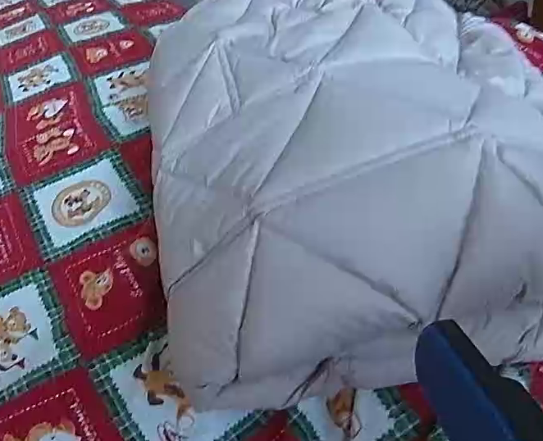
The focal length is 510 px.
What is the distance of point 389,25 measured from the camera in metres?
0.29

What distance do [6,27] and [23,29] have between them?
0.160 ft

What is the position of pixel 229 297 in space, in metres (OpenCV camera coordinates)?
(-0.017, 0.033, 0.211)

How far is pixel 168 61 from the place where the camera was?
36.2 cm

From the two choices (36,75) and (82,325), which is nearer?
(82,325)

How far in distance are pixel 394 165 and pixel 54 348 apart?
0.23 metres

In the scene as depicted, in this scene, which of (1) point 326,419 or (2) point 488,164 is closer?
(2) point 488,164

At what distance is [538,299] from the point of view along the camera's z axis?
0.20m

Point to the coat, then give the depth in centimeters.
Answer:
(364, 179), 20.6 centimeters

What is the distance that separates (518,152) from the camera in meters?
0.21

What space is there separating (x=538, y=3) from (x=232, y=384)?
1127mm

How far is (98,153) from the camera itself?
420 millimetres

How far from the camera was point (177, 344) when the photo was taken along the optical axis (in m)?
0.23

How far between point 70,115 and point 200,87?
0.738 feet

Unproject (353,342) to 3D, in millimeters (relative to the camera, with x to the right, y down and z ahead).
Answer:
(35, 51, 207)

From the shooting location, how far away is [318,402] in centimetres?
25.6

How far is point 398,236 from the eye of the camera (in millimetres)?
194
